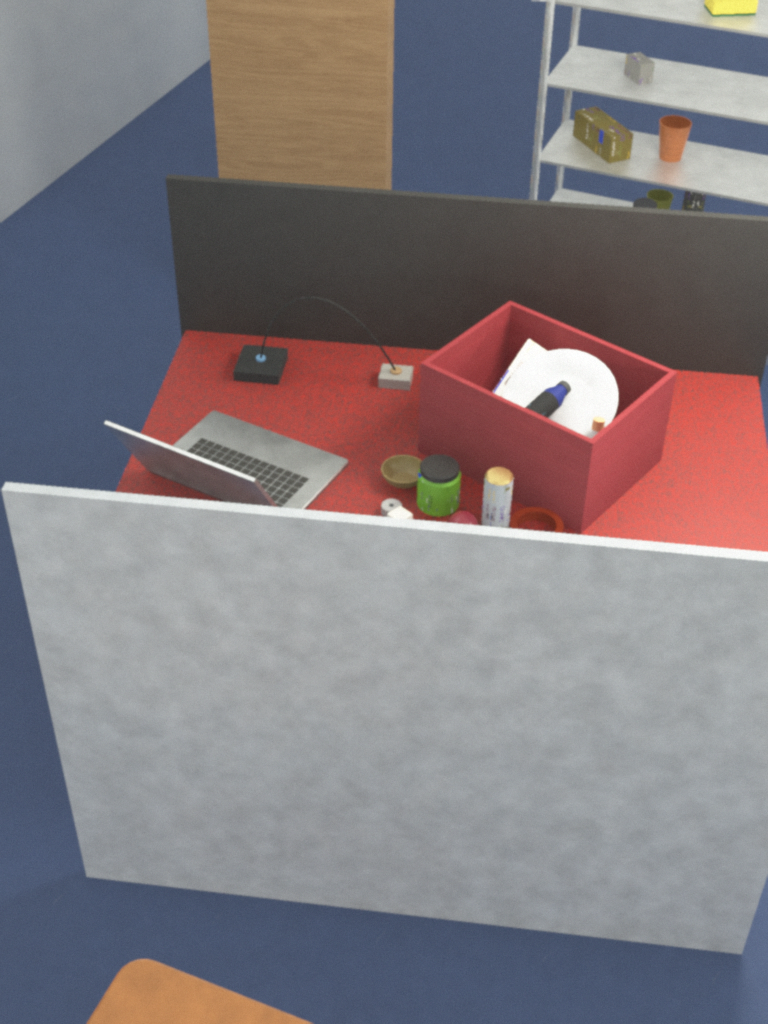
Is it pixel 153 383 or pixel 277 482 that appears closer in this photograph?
pixel 277 482

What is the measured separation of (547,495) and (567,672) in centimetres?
50.2

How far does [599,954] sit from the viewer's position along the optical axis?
2704 millimetres

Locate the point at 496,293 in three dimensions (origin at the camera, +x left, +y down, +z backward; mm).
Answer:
(-246, -477, -3017)

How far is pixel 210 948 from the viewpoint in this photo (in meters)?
2.705

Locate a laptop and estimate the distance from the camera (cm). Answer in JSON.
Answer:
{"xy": [242, 451], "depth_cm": 282.5}

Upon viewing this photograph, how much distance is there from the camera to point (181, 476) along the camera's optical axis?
106.16 inches

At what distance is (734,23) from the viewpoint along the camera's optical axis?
3.438 meters

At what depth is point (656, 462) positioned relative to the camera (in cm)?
282.1

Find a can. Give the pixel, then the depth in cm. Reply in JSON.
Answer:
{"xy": [497, 497], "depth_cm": 258.5}

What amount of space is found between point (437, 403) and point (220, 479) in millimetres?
469

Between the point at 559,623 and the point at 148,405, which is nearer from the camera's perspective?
the point at 559,623

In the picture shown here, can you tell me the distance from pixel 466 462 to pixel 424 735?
61.7 cm

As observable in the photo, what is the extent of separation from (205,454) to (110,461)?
3.680 feet

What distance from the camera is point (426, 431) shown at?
2.802 metres

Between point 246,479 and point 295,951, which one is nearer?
point 246,479

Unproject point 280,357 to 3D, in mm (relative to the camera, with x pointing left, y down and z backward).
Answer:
(229, -342, -3055)

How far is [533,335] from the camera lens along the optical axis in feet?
9.438

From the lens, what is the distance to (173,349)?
4288mm
